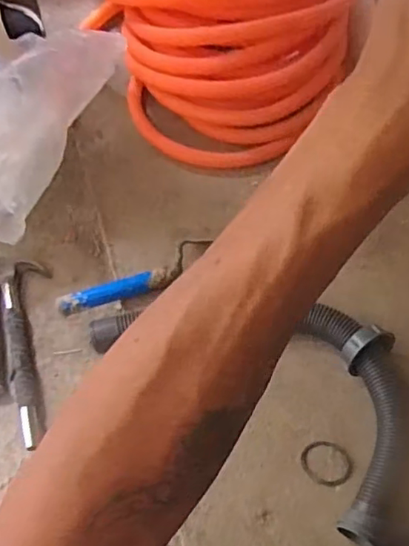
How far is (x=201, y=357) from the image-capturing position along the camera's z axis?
7.81 inches

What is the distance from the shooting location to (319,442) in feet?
2.077

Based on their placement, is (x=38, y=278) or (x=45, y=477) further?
(x=38, y=278)

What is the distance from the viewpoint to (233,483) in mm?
614

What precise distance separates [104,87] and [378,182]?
2.625 feet

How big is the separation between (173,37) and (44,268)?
392 mm

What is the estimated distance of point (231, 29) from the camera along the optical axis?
91.6 cm

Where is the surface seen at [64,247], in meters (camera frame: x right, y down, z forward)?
(-0.204, -0.028, 0.874)

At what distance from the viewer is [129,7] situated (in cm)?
92.3

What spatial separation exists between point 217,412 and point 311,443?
47.5 cm

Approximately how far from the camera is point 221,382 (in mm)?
199

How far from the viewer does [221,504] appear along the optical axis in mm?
601

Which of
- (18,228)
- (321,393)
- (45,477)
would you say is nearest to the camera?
(45,477)

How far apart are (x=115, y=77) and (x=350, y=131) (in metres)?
0.793

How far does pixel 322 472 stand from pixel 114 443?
1.578ft

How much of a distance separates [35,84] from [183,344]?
30.44 inches

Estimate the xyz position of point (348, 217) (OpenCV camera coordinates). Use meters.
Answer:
(0.050, -0.017, 0.192)

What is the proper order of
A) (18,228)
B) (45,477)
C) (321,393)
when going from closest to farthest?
(45,477) → (321,393) → (18,228)

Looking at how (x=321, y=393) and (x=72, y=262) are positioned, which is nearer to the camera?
(x=321, y=393)

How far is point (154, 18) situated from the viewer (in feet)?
2.974

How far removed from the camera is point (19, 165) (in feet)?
2.789

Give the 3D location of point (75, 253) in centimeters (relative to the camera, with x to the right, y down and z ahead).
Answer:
(-19.1, -1.9, 87.8)

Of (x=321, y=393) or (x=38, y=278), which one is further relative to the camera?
(x=38, y=278)
